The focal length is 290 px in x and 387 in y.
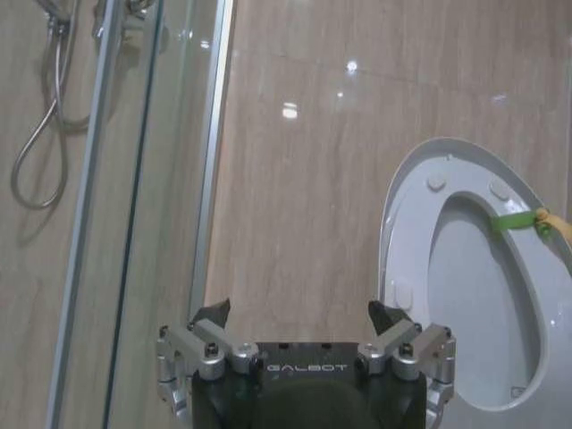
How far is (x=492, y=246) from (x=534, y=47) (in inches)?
26.03

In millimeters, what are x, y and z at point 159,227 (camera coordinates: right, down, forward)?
(-262, 14, 581)

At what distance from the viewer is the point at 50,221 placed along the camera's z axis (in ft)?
2.72

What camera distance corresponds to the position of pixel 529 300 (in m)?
0.55

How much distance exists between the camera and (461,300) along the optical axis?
0.58 metres

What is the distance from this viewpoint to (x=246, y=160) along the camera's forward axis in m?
0.90

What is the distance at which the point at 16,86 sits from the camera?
857 mm

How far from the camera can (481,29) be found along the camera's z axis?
92.3 cm

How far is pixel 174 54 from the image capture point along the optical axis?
0.57m

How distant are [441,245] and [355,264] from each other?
0.30 metres

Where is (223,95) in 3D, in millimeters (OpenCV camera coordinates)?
(-205, -291, 909)

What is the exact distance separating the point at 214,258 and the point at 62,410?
56.1 cm

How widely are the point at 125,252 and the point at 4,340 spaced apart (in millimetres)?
724

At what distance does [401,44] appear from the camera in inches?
36.03

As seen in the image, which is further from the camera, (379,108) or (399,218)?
(379,108)

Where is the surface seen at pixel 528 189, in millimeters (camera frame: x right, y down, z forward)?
(513, -45, 609)

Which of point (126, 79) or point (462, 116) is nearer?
point (126, 79)

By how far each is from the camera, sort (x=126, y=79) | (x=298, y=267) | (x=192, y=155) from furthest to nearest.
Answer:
(x=298, y=267) → (x=192, y=155) → (x=126, y=79)

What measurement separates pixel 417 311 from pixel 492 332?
0.599 ft

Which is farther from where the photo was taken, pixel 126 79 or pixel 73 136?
pixel 73 136

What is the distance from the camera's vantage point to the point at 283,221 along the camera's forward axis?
34.91 inches

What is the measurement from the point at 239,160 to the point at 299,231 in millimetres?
252

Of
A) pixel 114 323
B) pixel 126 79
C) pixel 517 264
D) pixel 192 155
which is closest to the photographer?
pixel 114 323
